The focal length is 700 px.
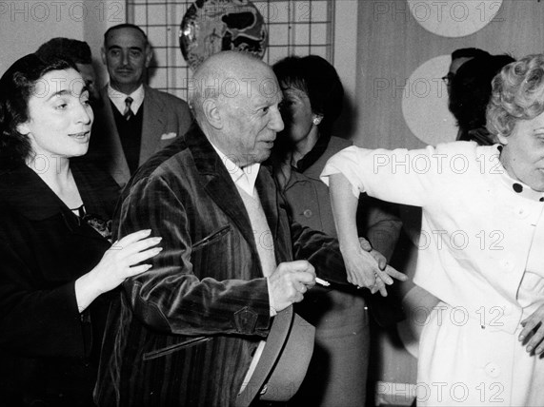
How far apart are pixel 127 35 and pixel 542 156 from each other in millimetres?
2267

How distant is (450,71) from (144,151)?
1.34 m

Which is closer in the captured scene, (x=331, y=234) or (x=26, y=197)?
(x=26, y=197)

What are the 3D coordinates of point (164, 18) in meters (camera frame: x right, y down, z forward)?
(-0.60, -1.04, 3.91)

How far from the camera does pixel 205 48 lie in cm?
385

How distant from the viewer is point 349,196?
170 cm

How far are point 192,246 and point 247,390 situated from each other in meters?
0.34

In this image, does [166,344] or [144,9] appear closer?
[166,344]

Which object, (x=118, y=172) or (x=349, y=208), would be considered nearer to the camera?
(x=349, y=208)

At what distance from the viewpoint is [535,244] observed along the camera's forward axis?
5.21 feet

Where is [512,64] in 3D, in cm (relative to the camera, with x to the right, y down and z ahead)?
(55, -32, 160)

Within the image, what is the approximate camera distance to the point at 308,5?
3725 millimetres

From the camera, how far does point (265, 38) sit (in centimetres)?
380

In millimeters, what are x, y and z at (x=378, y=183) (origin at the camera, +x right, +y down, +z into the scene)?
(256, -49, 1674)

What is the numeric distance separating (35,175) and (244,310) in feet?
2.08

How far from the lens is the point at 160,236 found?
143 centimetres

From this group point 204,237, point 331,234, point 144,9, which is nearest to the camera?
point 204,237

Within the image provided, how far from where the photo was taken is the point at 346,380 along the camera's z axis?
7.66 ft

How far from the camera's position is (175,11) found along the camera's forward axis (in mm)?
3906

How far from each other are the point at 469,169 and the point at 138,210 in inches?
29.8

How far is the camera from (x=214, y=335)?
1.55 m

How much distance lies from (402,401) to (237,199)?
2193 mm

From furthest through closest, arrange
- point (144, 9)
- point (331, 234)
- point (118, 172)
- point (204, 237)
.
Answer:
point (144, 9)
point (118, 172)
point (331, 234)
point (204, 237)
